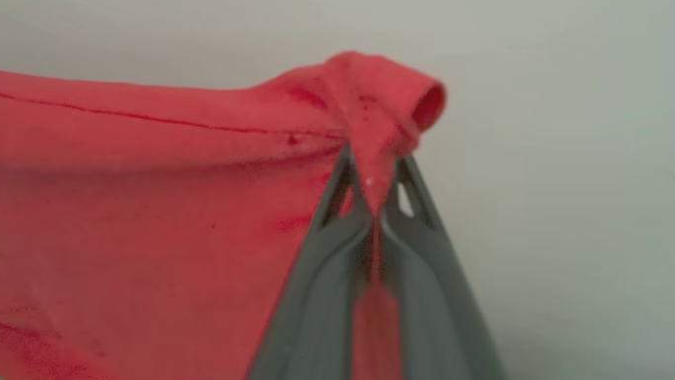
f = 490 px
For the spot at pixel (x=479, y=13) versus the spot at pixel (x=466, y=210), the deeper object is the spot at pixel (x=466, y=210).
Between the spot at pixel (x=514, y=81) and the spot at pixel (x=607, y=291), the greater distance from the camera belongs to the spot at pixel (x=607, y=291).
The picture puts the spot at pixel (x=485, y=216) at a depth of thirty-two centimetres.
Along the camera's viewing axis, the spot at pixel (x=256, y=8) is twenty-seven centimetres out.
Taking depth into account, the spot at pixel (x=466, y=210) and the spot at pixel (x=514, y=81) are ten centimetres apart.
